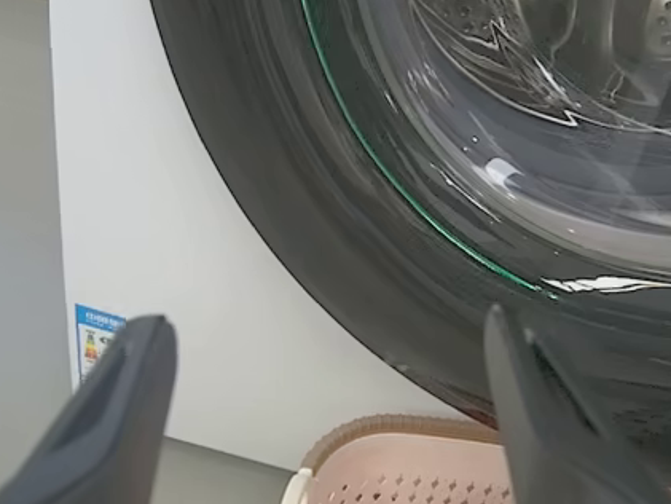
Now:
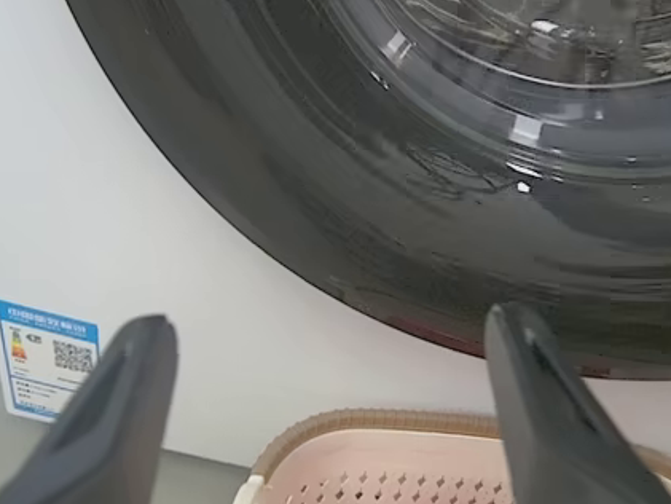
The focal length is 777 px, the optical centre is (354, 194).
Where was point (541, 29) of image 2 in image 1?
[572, 79]
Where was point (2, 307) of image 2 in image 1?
[81, 311]
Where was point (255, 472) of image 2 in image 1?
[304, 466]
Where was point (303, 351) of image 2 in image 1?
[348, 359]
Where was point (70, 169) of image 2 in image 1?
[152, 185]
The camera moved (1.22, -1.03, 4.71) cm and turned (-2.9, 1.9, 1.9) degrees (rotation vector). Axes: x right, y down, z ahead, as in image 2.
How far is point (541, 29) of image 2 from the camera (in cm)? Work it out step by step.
Match in image 1: (572, 79)
Lens distortion: small
Without the rotation = (572, 79) rotated by (2.9, -1.9, -1.9) degrees = (542, 33)
Disparity in y = 33 - 29 = 4 px, too small to triangulate
Depth ≈ 33.2 cm
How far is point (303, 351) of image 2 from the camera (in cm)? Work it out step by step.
Match in image 1: (348, 359)
Lens distortion: small
Without the rotation = (348, 359) rotated by (2.9, -1.9, -1.9) degrees = (327, 319)
Disparity in y = 319 - 351 = -32 px
Pixels from centre = 319 - 194 = 125 px
Depth = (focal length × move down - pixels from centre × move ahead) / disparity = (777 × (-1.03) - 125 × 4.71) / (-32) = (-800.31 - 588.75) / (-32) = -1389.06 / (-32) = 43.4 cm
